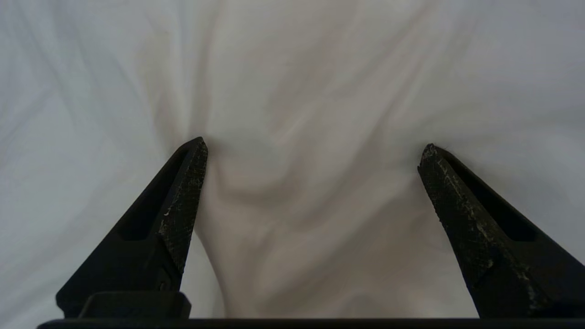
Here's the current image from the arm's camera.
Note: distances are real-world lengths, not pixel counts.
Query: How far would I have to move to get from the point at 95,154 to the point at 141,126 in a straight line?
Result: roughly 0.025 m
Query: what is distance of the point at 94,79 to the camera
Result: roughly 0.132 m
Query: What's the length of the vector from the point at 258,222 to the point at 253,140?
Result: roughly 0.033 m
